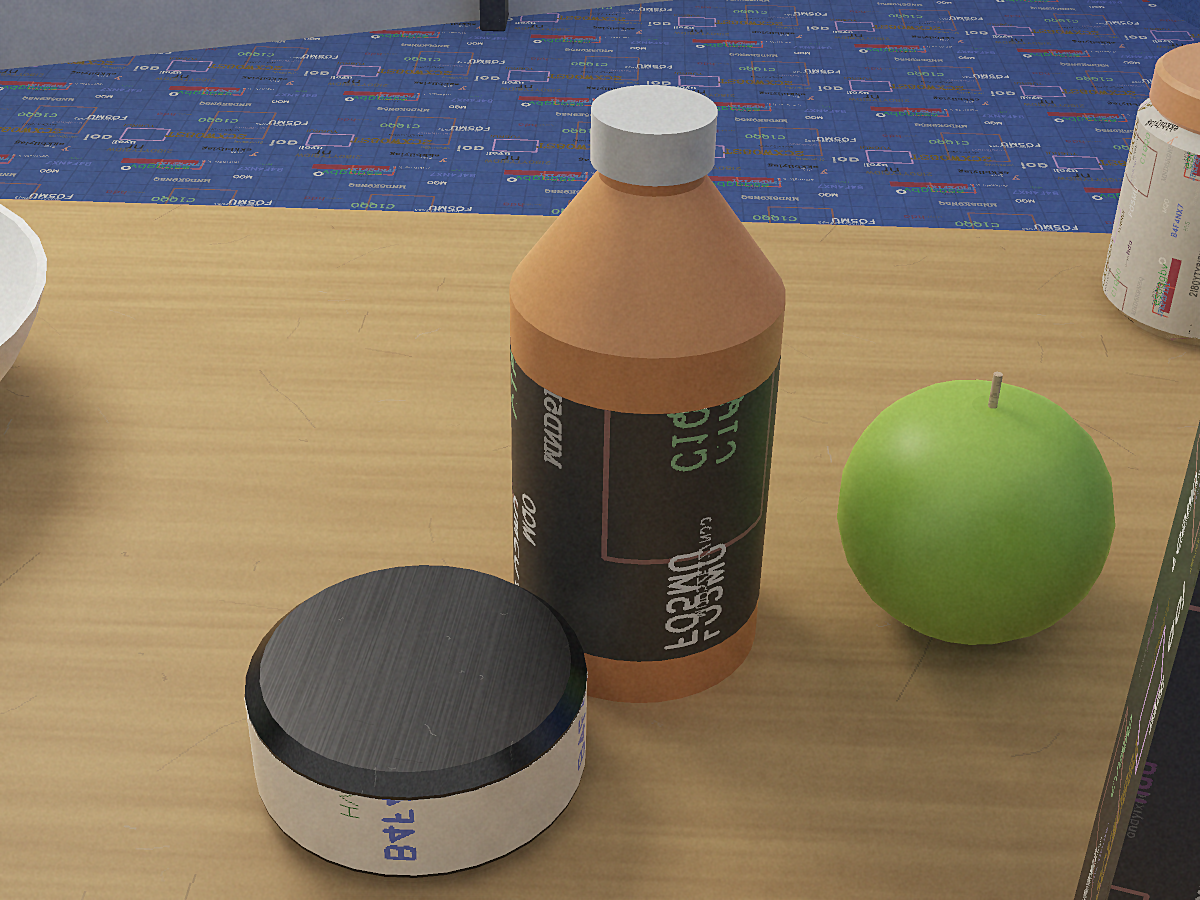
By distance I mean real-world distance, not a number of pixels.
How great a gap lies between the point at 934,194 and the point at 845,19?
0.88m

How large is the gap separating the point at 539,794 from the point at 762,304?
130mm

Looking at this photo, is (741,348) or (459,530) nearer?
(741,348)

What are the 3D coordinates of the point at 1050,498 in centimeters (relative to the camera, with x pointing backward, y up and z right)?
(-43.3, -1.3, 11.8)

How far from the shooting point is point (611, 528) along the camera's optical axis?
0.42 metres

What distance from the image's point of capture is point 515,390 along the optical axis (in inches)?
16.69

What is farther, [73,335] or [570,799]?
[73,335]

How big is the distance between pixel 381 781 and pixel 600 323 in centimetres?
11.8

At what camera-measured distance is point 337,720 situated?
0.39m

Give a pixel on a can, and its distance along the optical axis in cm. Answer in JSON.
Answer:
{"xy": [417, 720], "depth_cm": 39.5}

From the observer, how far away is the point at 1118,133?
3.12 m

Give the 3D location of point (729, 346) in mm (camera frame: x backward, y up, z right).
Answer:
(-395, 25, 31)

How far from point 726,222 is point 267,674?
0.16 meters

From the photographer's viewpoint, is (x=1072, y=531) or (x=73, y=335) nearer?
(x=1072, y=531)

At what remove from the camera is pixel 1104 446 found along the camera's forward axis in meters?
0.56

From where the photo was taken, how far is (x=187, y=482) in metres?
0.53

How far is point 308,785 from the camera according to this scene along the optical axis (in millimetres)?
386

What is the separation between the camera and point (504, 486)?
53.5 centimetres
